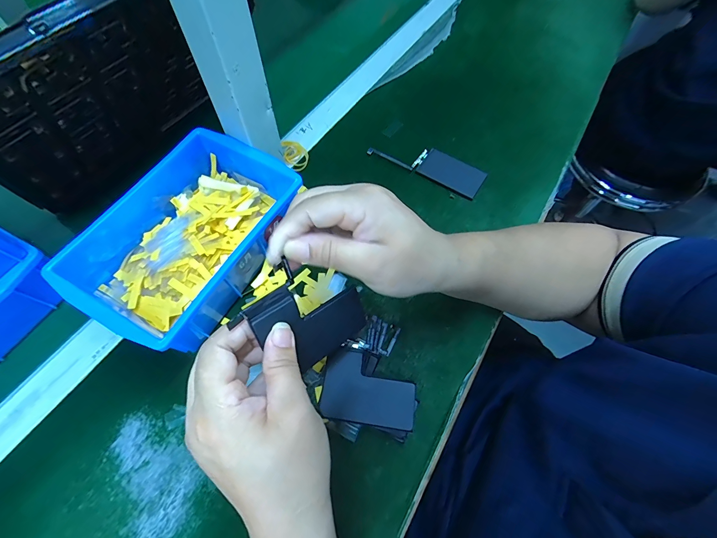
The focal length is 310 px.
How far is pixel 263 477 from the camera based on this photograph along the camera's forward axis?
145 mm

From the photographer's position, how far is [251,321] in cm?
18.3

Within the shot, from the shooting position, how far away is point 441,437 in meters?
0.27

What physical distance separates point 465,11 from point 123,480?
77.4cm

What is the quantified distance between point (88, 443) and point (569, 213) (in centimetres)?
159.2

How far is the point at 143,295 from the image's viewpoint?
294mm

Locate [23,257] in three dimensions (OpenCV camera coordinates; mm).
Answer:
(-285, -10, 267)

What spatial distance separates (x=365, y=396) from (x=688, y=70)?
0.85 meters

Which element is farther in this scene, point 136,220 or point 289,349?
point 136,220

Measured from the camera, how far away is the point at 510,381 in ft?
0.99

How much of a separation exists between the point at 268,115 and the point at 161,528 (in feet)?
1.21

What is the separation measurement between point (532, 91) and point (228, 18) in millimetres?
455

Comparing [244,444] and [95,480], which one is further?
[95,480]

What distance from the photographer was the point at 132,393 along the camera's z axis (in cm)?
27.9

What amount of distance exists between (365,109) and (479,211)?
0.22 meters

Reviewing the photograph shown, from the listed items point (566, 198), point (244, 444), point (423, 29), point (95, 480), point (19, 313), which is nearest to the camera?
point (244, 444)

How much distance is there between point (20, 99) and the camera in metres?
0.21

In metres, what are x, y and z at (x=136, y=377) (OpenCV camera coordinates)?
(-0.202, 0.098, 0.285)

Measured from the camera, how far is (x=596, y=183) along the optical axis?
31.95 inches

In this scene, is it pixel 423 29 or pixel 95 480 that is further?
pixel 423 29

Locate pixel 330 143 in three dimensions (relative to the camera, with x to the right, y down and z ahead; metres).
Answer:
(-0.037, -0.168, 0.419)

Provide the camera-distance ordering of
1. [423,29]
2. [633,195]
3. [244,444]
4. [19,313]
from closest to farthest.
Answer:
[244,444], [19,313], [423,29], [633,195]

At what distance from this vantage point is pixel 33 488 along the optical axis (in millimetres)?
245
